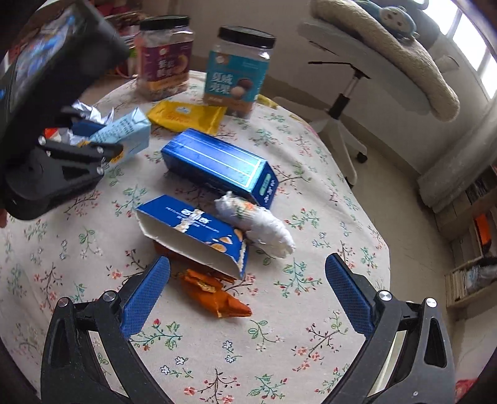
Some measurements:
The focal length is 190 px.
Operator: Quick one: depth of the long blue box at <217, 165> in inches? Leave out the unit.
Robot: 7.8
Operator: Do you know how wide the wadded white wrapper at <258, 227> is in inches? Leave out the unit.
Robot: 1.3
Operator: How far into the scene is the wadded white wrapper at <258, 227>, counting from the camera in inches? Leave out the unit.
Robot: 7.0
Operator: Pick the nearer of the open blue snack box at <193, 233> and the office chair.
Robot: open blue snack box
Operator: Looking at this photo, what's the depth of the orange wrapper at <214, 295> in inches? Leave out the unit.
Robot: 5.9
